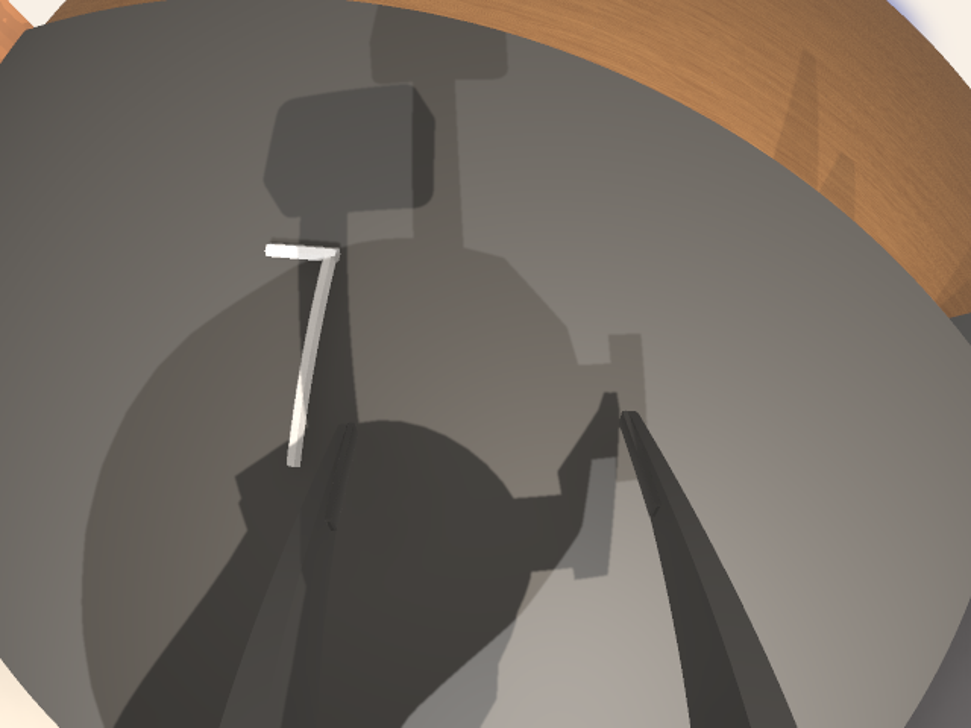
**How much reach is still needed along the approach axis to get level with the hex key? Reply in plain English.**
About 0.9 in.

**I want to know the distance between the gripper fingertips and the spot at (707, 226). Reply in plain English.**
The gap is 4.6 in.

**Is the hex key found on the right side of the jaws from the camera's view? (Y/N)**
N

